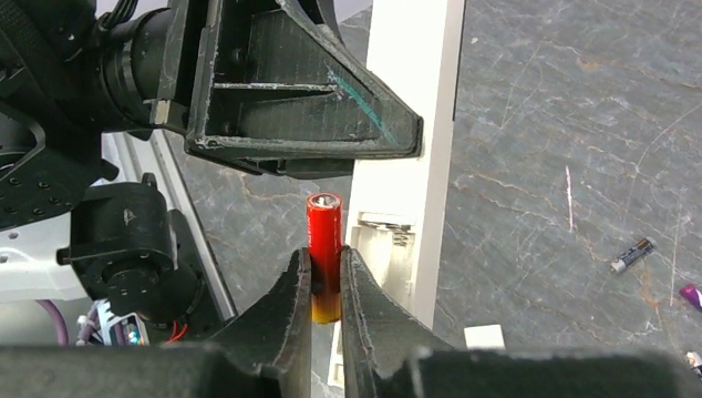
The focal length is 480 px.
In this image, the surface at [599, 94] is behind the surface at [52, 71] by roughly 27.3 cm.
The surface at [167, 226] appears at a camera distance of 37.6 cm.
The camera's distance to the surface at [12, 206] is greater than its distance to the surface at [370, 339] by 17.9 cm.
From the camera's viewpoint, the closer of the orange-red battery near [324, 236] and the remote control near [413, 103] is the orange-red battery.
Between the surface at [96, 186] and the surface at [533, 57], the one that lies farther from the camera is the surface at [533, 57].
